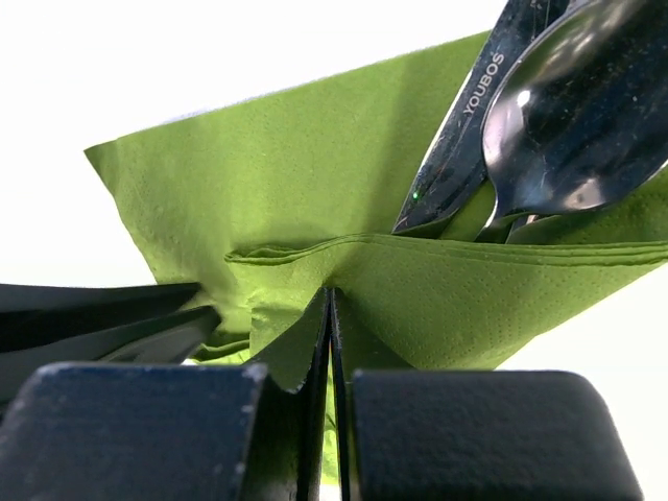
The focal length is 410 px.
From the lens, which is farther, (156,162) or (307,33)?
(156,162)

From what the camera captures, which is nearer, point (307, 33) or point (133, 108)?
point (307, 33)

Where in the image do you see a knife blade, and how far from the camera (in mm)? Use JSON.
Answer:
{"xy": [459, 145], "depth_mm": 106}

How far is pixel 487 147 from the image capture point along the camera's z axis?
10.1 centimetres

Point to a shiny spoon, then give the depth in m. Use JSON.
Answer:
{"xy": [579, 125], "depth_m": 0.090}

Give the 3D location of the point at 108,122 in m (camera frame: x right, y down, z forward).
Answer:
(-0.091, -0.051, 0.161)

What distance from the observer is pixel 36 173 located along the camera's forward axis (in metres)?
0.199

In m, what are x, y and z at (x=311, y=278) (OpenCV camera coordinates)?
(-0.009, 0.010, 0.147)

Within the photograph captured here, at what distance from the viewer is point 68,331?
0.454 feet

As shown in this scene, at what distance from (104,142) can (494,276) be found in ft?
0.517

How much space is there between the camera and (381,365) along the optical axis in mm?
82

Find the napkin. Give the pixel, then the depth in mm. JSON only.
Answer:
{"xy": [261, 197], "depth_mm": 143}

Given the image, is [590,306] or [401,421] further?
[590,306]

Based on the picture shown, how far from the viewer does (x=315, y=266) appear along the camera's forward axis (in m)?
0.143

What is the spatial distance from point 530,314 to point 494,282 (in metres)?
0.013

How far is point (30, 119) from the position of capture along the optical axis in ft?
0.596

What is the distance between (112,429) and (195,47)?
129 millimetres

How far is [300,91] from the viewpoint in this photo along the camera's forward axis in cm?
12.1

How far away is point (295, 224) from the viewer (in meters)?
0.142

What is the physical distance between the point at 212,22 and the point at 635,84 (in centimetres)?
11.2
